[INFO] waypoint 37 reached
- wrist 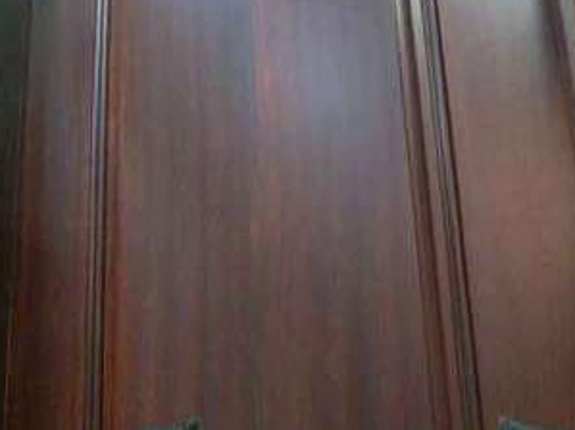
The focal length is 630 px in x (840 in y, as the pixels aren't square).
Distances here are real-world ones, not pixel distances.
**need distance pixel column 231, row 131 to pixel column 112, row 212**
17.0 cm.

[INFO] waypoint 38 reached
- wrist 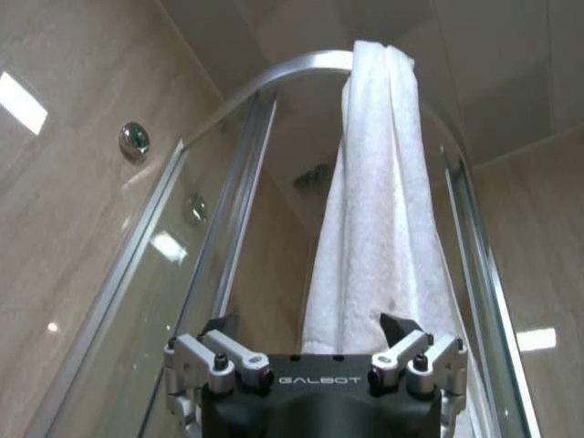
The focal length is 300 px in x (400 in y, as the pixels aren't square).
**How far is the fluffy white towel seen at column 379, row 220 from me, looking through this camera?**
41.5 cm.

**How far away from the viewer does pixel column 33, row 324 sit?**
67.7 cm.

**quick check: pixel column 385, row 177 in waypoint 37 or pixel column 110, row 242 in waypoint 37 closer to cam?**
Pixel column 385, row 177 in waypoint 37.

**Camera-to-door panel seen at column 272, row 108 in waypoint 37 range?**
73.4 cm.

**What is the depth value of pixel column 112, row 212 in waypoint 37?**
78.5 cm.

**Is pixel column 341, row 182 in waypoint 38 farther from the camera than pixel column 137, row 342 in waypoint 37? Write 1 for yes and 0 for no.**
0

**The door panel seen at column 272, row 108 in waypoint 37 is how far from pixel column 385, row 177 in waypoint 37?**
15.4 cm.

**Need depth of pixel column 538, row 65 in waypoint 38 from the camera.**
107.6 cm.

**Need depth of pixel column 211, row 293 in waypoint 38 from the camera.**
55.3 cm.

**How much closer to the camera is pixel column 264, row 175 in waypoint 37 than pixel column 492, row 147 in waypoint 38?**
55.2 cm.

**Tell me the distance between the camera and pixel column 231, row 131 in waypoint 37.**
74.6 cm.

